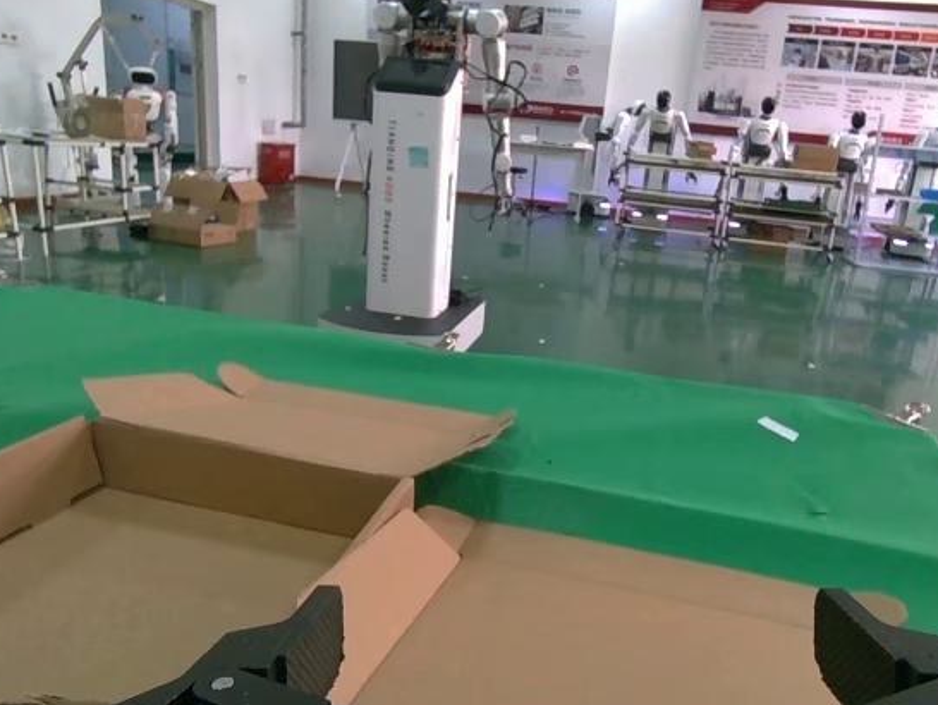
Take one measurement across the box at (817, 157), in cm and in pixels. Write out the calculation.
True size ≈ 34.1 cm
Edges: (795, 155), (838, 159)
Size in the image = √((838 − 795)² + (159 − 155)²) = 43 px
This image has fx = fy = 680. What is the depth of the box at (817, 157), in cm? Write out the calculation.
Distance from the camera = focal length × true size ÷ size in the image = 680 × 34.1 ÷ 43 = 539.3 cm
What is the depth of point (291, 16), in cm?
670.9
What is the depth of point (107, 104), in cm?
455.0
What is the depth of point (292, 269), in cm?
428.9
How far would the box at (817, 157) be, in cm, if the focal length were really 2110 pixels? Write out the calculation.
Distance from the camera = focal length × true size ÷ size in the image = 2110 × 34.1 ÷ 43 = 1673.3 cm
